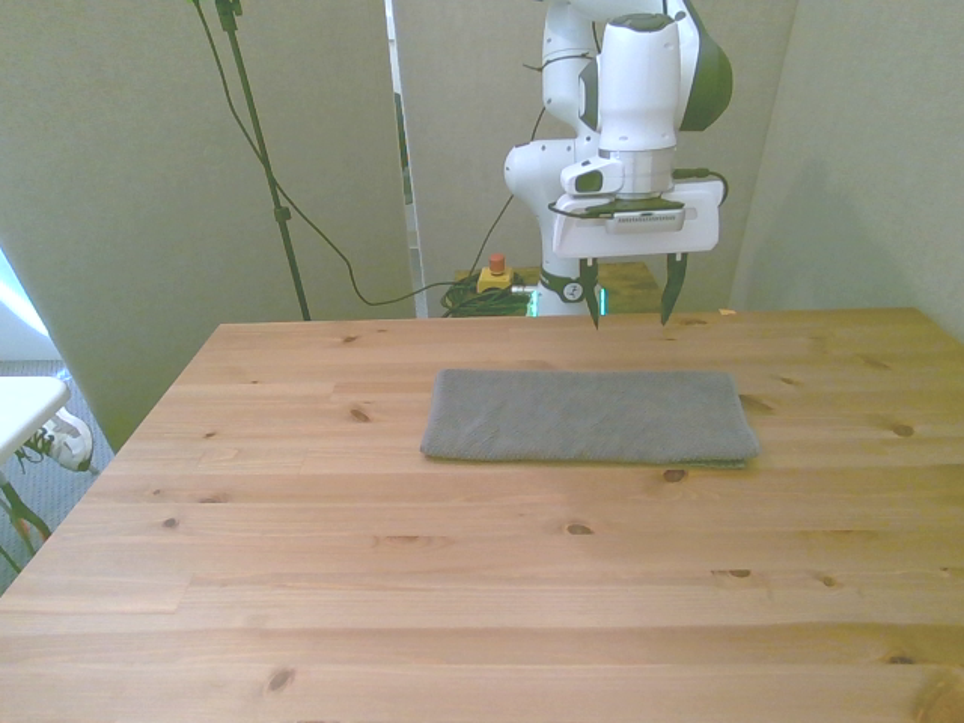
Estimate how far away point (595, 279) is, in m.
0.735
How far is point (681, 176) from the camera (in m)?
0.679
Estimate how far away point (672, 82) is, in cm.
60.9
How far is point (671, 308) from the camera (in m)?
0.747
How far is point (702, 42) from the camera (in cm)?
69.9
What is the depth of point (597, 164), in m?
0.670
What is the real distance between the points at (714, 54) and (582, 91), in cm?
15.6
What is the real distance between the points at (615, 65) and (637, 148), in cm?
8.6
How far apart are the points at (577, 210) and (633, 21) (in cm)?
19.6
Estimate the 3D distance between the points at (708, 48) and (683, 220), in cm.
20.1
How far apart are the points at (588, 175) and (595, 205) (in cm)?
3.7
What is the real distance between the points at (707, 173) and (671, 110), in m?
0.094
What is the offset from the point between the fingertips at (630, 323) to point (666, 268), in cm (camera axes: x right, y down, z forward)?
3.4, -6.4, -4.4
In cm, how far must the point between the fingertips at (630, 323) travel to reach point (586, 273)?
9.6
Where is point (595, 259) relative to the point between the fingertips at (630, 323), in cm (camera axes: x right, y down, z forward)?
-5.5, -7.5, -4.7
